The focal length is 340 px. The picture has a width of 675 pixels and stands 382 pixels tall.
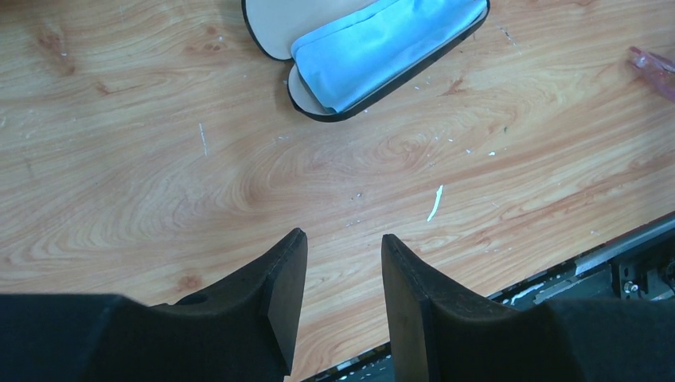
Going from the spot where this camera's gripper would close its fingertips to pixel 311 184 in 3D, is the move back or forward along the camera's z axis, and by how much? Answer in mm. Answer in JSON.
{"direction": "forward", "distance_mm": 118}

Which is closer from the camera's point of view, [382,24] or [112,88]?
[112,88]

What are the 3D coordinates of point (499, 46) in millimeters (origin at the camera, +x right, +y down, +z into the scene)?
(137, -130, 300)

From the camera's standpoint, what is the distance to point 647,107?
368 mm

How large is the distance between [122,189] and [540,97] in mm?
357

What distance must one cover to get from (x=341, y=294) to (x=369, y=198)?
0.09m

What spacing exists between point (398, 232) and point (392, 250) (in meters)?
0.18

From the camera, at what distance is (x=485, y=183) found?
0.32m

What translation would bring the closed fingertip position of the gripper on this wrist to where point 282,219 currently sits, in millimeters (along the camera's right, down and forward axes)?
(-46, 0, 115)

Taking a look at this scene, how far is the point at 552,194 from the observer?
34.5 centimetres

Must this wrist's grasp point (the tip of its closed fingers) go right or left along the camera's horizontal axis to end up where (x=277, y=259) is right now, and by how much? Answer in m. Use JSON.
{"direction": "left", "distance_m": 0.020}

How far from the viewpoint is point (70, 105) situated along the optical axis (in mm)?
212

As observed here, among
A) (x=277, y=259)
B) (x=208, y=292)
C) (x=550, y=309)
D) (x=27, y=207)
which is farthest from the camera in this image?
(x=27, y=207)

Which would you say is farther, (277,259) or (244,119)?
(244,119)

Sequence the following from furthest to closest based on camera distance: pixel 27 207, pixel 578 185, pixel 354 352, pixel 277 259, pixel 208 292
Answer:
pixel 578 185, pixel 354 352, pixel 27 207, pixel 277 259, pixel 208 292

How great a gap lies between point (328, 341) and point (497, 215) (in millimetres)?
194

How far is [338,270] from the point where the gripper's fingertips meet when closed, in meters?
0.14

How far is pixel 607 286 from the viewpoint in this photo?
15.35 inches

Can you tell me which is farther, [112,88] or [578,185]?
[578,185]

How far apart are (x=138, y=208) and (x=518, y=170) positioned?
12.71 inches

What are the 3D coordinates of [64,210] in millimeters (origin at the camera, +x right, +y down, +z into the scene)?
(-180, 10, 219)

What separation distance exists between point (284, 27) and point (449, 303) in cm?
22.5

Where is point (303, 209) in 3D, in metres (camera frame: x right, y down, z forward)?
(-0.031, 0.012, 0.268)

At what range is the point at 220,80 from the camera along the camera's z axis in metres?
0.24

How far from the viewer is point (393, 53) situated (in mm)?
248

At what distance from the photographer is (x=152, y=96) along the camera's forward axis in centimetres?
22.5

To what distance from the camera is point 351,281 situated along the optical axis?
0.952 feet
